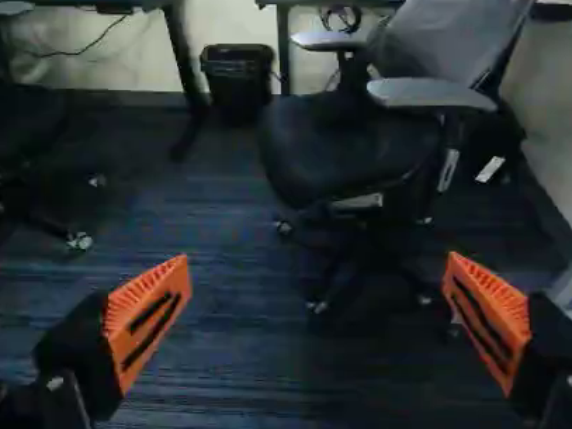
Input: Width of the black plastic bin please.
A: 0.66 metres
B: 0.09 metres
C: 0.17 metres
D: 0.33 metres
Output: D
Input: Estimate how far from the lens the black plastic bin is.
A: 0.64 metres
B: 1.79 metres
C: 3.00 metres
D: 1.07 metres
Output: B
